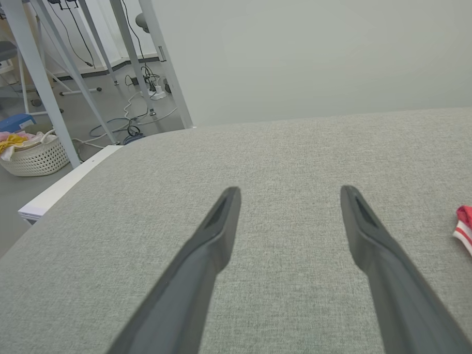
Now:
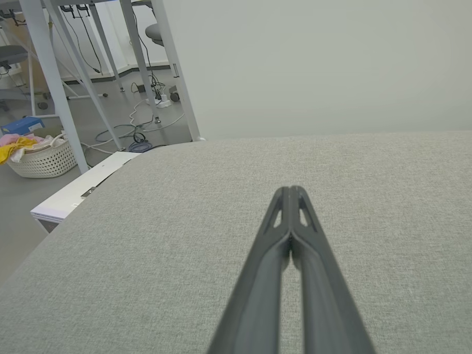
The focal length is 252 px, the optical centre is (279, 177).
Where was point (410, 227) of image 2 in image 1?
[433, 217]
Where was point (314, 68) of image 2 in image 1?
[312, 45]
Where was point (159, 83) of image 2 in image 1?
[153, 75]
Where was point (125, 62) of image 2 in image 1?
[118, 55]
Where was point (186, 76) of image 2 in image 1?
[174, 62]
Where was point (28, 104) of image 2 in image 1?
[20, 101]
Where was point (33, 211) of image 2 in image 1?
[21, 210]
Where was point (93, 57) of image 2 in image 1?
[85, 50]
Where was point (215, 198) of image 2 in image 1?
[201, 190]
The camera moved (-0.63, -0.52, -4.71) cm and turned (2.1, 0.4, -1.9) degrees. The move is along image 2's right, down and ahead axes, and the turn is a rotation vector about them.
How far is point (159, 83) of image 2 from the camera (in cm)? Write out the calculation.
Same point in image 1: (153, 75)
Lens distortion: small
Corrected for the turn = (153, 75) rotated by (-2.1, -0.4, 1.9) degrees = (156, 81)
Disparity in x = 156 − 159 = -3 px, too small to triangulate
Estimated depth ≈ 218.7 cm
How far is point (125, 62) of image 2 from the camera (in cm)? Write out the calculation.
Same point in image 1: (118, 55)
Lens distortion: too large to triangulate
Estimated depth ≈ 258.4 cm
